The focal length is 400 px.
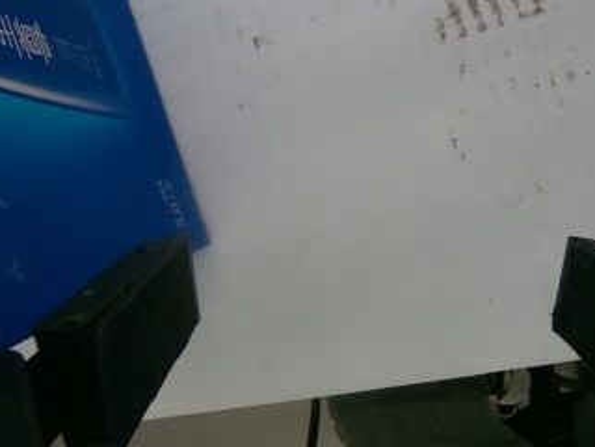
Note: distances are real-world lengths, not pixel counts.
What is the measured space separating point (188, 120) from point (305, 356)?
0.629 ft

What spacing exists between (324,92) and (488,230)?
0.460 ft

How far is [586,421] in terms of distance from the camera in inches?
16.84

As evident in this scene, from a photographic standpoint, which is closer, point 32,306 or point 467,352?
point 32,306

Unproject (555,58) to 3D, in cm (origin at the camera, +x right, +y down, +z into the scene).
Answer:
(15.3, -9.8, 22.6)

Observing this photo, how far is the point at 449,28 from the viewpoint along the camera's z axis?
0.778 ft

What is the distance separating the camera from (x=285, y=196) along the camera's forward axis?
0.930 feet

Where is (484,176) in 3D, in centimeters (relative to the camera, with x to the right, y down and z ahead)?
(12.0, -3.0, 24.8)

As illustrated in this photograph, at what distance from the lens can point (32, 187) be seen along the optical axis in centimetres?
17.9

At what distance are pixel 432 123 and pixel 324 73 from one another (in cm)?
7.7

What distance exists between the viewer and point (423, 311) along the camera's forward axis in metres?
0.275

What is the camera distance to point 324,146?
0.270 metres

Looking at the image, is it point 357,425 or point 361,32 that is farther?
point 357,425

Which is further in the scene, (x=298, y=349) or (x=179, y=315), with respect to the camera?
(x=298, y=349)

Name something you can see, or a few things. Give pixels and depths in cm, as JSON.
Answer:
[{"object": "box", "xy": [51, 177], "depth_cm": 18.9}]

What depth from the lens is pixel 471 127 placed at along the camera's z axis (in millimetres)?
245

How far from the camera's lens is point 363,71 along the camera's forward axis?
10.02 inches

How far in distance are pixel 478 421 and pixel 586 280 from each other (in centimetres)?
43.2
